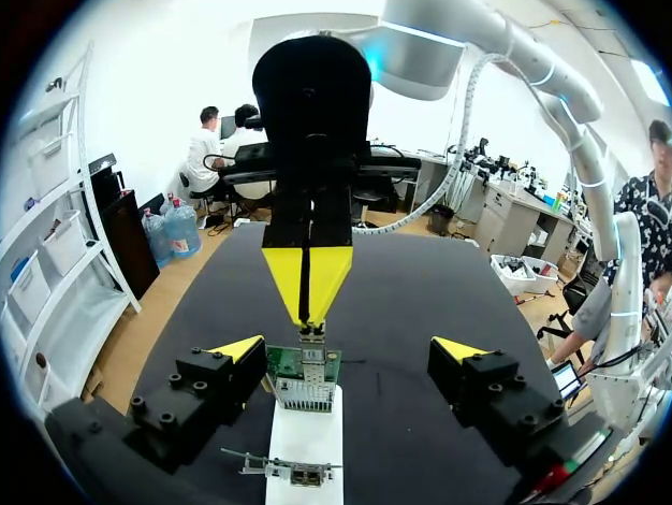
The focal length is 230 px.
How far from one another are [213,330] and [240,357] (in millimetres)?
283

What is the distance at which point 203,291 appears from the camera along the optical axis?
0.366 m

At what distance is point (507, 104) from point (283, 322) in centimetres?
337.8

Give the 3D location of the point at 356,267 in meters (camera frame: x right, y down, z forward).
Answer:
(0.043, 0.030, 0.462)

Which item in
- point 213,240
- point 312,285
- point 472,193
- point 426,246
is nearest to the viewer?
point 312,285

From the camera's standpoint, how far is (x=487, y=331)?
32.4 cm

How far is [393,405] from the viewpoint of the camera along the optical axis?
23.0 centimetres

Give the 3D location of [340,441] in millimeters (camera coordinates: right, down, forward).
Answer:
(2, 211, 188)

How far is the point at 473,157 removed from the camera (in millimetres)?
1634

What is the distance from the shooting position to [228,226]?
2138 millimetres

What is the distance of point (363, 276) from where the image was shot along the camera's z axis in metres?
0.438

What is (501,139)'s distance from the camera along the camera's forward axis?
2.069 m

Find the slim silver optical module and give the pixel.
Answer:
(311, 341)

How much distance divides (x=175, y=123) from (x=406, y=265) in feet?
8.609

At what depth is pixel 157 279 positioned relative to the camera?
1.364 meters

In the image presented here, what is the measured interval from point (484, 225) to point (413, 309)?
1826 millimetres

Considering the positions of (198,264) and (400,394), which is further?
(198,264)

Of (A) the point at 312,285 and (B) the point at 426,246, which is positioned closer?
(A) the point at 312,285
